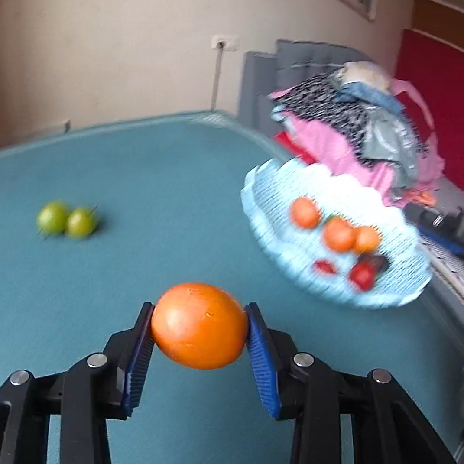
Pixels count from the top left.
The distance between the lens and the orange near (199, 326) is 9.4 centimeters.
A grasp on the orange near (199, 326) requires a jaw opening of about 3.8 centimeters.
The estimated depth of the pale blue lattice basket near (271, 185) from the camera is 29.0 centimeters.
